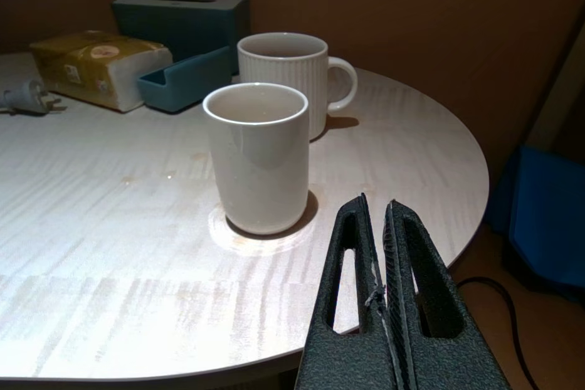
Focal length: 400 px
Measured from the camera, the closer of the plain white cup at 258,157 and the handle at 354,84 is the plain white cup.
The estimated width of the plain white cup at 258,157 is 7 cm.
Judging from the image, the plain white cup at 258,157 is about 11 cm long.
